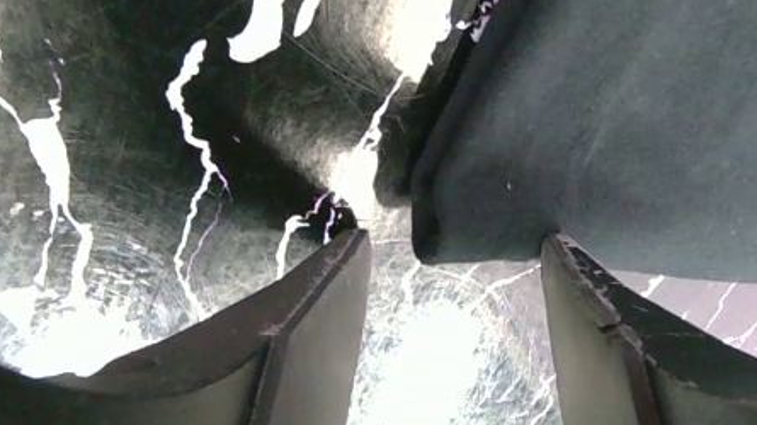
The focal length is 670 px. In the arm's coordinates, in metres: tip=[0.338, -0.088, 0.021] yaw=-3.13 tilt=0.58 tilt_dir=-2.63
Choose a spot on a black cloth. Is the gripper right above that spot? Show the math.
Black cloth: pixel (732, 73)
Where the gripper would land: (431, 225)
Offset right in the image ≈ 0.095 m
Offset up in the image ≈ 0.017 m
Image right, in the arm's axes = (cos(yaw), sin(yaw)) = (cos(-3.13), sin(-3.13)) = (-1.000, -0.012)
Image up, in the arm's axes = (-sin(yaw), cos(yaw)) = (0.012, -1.000)
Move = offset right * image right + offset up * image up = 0.095 * (-1.000, -0.012) + 0.017 * (0.012, -1.000) = (-0.095, -0.018) m
Goal = tip + move = (0.338, -0.088) + (-0.095, -0.018) = (0.243, -0.106) m
Distance to move = sqrt((-0.095)^2 + (-0.018)^2) = 0.097 m
Lined up (within 0.02 m)? 0.097 >= 0.02, so no
